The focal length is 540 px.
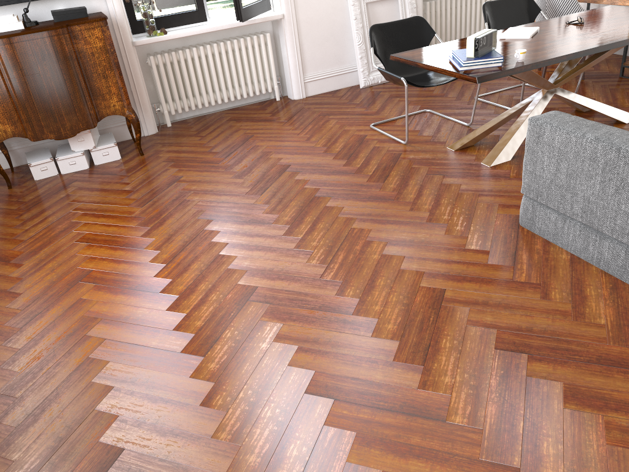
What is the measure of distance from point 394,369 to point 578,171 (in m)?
1.36

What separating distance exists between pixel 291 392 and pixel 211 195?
2.20 meters

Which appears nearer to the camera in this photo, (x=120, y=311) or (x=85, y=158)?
(x=120, y=311)

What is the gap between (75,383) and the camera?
8.07 feet

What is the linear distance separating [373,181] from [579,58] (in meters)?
1.95

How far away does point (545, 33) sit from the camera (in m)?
4.08

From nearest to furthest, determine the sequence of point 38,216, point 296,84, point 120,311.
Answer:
point 120,311 → point 38,216 → point 296,84

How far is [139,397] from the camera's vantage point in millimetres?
2335

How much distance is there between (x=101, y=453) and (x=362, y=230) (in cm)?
191

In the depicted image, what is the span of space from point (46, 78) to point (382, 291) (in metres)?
3.40

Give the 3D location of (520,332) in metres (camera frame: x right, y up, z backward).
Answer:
(0.91, -0.37, -2.41)

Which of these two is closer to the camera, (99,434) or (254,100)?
(99,434)

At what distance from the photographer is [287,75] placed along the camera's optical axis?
6015 mm

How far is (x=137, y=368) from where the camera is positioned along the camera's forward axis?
2502 mm

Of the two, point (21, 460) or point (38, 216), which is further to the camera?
point (38, 216)

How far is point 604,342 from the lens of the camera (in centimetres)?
230

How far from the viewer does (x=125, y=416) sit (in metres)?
2.25

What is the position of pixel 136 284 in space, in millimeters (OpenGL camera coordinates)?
(-1025, -212, -3129)

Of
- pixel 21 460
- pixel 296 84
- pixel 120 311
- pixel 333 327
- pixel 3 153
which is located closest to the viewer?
pixel 21 460

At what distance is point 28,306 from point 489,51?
320cm

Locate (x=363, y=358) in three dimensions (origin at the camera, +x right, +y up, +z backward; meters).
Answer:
(0.21, -0.48, -2.38)

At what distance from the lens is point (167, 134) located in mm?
5553

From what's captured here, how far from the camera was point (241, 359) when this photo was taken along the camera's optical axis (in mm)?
2470
